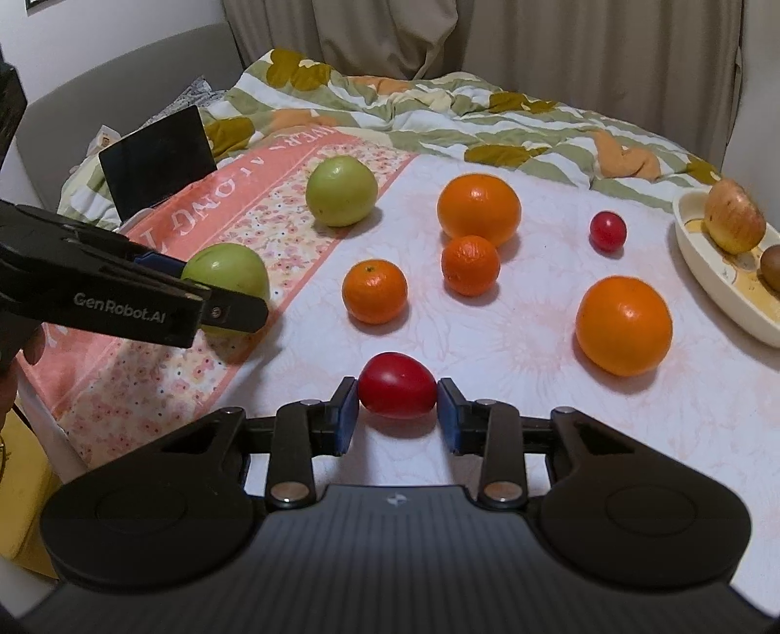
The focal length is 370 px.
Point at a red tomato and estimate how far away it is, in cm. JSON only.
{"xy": [395, 384], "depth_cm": 13.4}
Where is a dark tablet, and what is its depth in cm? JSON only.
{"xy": [159, 158], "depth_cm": 72.2}
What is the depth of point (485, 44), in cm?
110.2
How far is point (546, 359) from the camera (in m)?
0.19
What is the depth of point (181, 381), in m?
0.19
